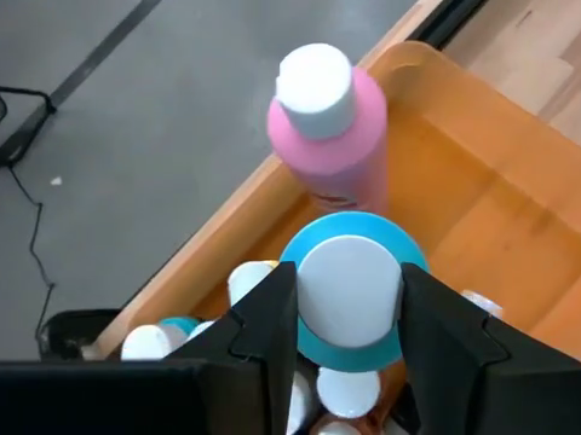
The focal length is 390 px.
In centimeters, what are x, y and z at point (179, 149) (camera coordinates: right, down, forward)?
(-37.2, -23.1, 134.8)

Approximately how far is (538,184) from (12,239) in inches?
65.22

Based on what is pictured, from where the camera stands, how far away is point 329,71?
130mm

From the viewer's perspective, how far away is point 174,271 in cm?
26.1

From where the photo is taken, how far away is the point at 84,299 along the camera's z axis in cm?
130.7

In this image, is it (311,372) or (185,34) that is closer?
(311,372)

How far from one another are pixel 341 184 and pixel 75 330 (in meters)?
0.246

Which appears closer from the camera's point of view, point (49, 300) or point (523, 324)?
point (523, 324)

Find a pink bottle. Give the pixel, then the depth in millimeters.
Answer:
(327, 121), 135 millimeters

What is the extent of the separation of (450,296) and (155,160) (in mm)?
1387

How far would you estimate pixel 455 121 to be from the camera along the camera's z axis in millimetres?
265

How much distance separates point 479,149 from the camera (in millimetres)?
266

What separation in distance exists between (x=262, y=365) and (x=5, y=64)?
6.796 feet

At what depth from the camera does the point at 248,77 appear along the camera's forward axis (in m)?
1.345

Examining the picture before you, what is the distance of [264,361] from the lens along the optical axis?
6.3 cm

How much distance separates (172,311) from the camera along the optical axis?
276mm

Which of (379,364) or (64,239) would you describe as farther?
(64,239)

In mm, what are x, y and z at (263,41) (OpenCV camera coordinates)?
(-92, -610, 1366)
